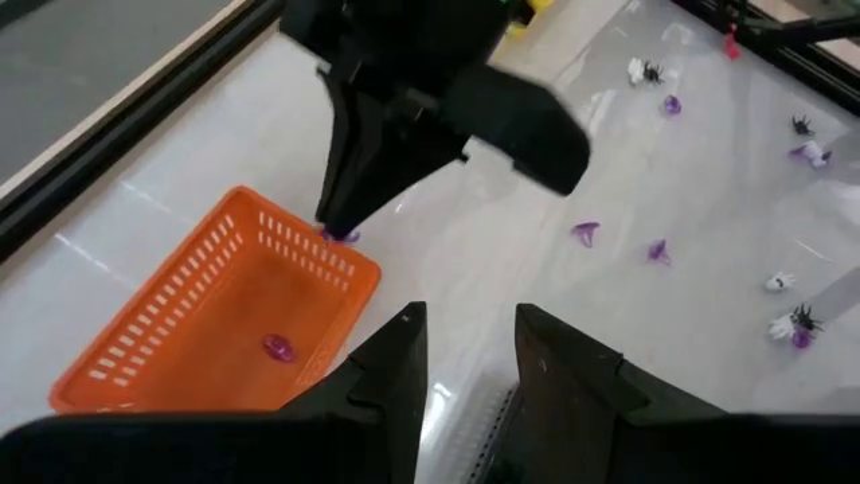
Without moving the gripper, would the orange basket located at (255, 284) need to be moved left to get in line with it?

no

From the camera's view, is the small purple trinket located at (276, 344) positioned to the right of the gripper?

no

